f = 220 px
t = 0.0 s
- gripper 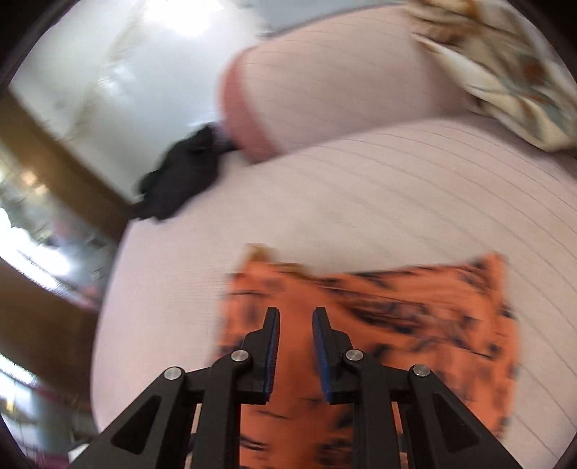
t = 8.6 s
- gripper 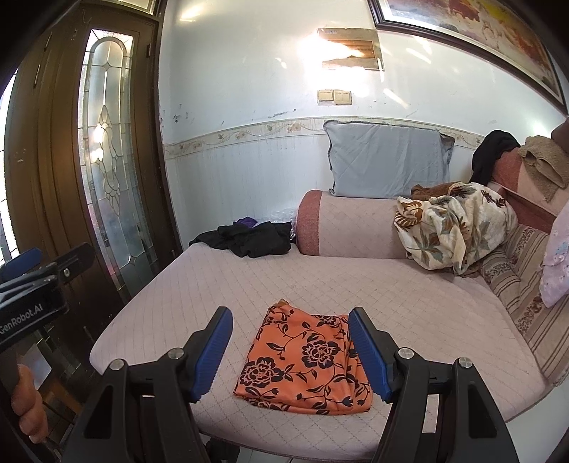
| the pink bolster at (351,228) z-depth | 84 cm |
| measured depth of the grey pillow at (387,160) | 84 cm |
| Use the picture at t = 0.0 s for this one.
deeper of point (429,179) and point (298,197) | Point (298,197) |
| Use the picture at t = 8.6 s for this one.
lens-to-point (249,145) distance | 106 cm |
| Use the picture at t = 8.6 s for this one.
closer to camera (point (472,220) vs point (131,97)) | Point (472,220) |
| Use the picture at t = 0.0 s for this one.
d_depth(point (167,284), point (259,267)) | 20 cm |
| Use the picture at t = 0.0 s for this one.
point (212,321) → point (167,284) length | 20 cm |
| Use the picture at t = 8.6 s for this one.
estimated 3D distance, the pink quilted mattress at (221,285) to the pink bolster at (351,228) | 54 cm |
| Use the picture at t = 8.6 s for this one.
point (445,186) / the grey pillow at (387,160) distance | 29 cm |
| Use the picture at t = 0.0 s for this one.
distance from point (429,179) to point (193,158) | 48 cm |
